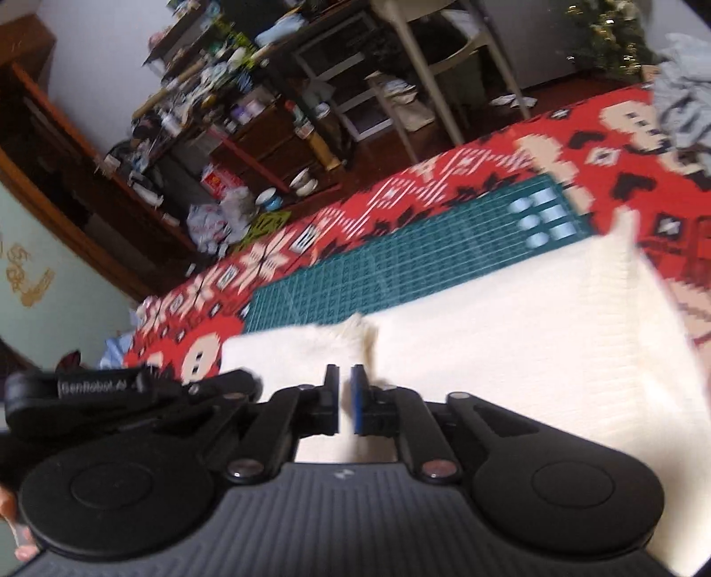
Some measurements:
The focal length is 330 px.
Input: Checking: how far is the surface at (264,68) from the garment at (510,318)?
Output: 152 cm
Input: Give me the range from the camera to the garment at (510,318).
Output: It's roughly 16 cm from the lens.
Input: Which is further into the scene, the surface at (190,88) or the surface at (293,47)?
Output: That would be the surface at (190,88).
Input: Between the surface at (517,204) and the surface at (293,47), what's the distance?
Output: About 152 cm, straight-line.
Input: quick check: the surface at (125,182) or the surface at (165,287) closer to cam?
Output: The surface at (125,182) is nearer the lens.
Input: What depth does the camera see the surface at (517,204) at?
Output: Around 21 cm.
